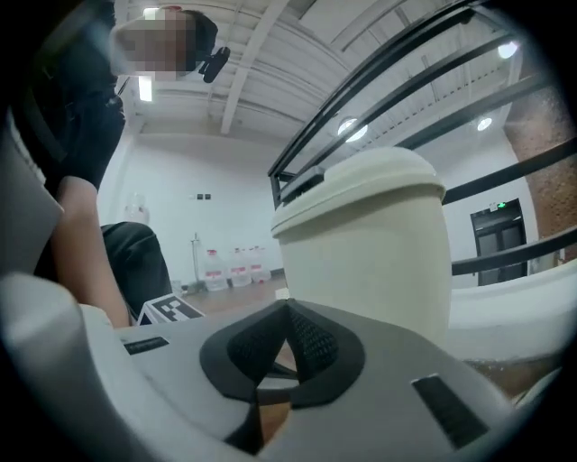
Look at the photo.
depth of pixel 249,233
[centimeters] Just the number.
237.8

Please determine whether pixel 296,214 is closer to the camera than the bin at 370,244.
no

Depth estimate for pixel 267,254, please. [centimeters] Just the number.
243.1

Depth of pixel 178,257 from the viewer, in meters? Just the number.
1.778

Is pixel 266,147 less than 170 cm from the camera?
no

